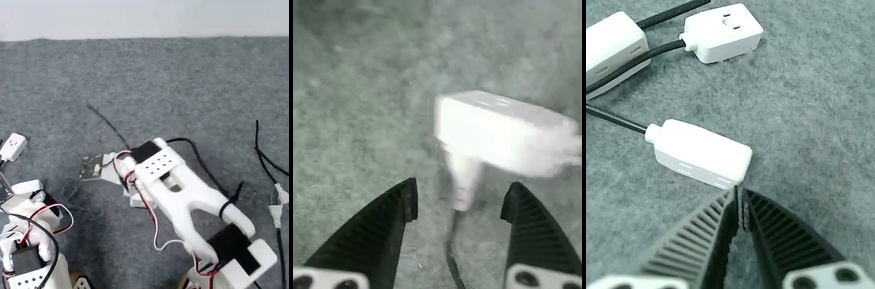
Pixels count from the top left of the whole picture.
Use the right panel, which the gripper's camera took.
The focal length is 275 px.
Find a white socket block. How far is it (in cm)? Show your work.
Location: (701, 152)
Opposite edges: (645, 133), (746, 171)
Size in pixels = sqrt((746 - 645)**2 + (171 - 133)**2) = 108 px
True size ~ 5.8 cm
Depth = focal length * true size / size in pixels = 275 * 5.8 / 108 = 14.8 cm
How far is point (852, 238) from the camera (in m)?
0.187
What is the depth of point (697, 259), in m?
0.084
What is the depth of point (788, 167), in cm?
19.0
